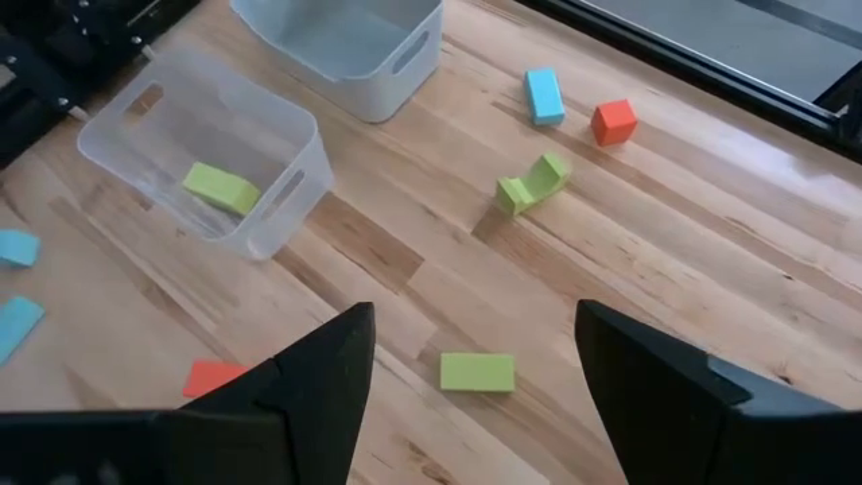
Query: Work out whether, in its camera frame, the gripper shifts up or down to point straight at the green block.
Result: down
Query: How far forward along the gripper's pointing direction does the green block sit relative to the gripper's fingertips?
Result: about 20.5 centimetres
